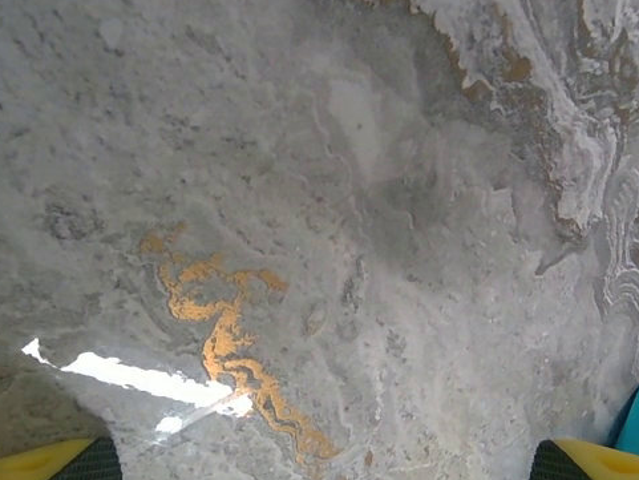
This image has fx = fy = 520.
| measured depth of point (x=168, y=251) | 8.3 cm |
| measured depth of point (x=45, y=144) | 6.9 cm |
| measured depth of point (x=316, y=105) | 8.6 cm |
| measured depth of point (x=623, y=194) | 13.4 cm |
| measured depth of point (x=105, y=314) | 8.1 cm |
